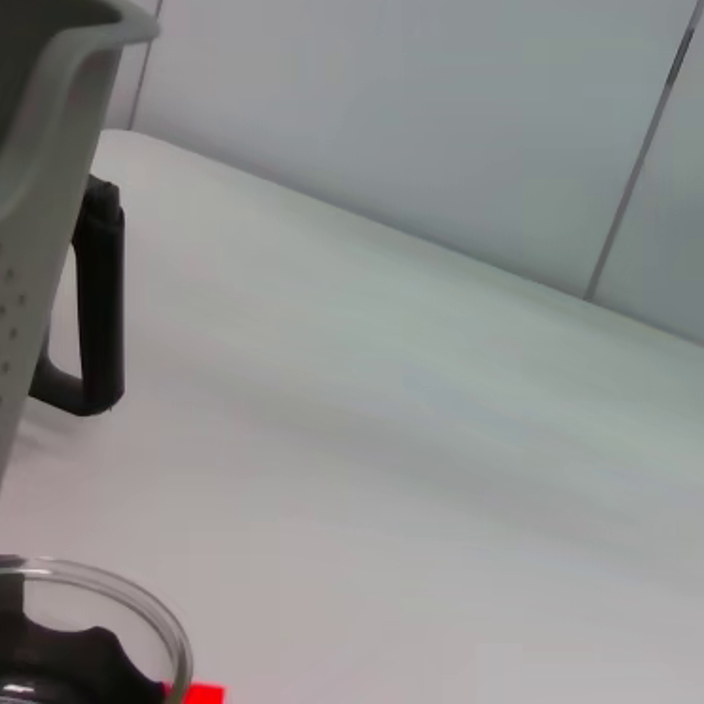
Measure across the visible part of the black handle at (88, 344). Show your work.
True span ≈ 8.0 cm
Endpoints: (70, 413), (124, 218)
Apparent span = √((124 - 70)² + (413 - 218)²) = 202 px
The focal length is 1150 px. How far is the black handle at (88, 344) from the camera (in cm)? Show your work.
Depth = focal length · true span / apparent span = 1150 · 8.0 / 202 = 45.5 cm
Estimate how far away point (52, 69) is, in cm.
26.2
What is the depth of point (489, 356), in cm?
69.4
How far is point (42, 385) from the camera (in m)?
0.45
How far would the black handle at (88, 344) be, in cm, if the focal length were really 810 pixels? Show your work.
Depth = focal length · true span / apparent span = 810 · 8.0 / 202 = 32.1 cm
